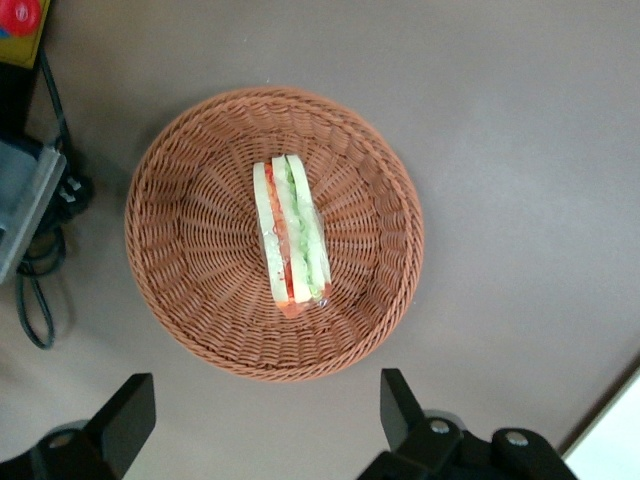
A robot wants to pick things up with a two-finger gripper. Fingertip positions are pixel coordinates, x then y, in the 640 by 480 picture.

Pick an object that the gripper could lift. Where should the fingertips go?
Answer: [[264, 269], [331, 248]]

